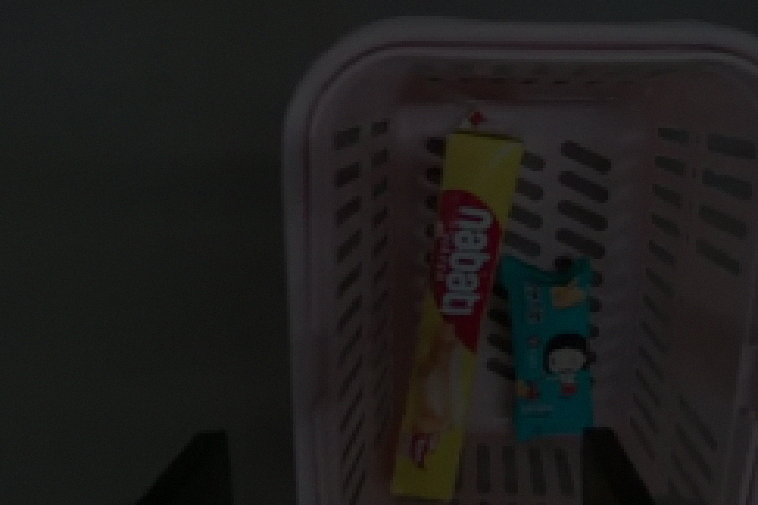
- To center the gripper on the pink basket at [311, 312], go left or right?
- Left.
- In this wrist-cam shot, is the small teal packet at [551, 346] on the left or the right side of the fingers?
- Right.
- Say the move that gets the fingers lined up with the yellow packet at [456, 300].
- Right: 0.6 inches, then up: 0.0 inches.
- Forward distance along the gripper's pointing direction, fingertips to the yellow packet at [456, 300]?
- ~5.5 inches.
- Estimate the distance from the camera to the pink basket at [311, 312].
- ~9.4 inches.
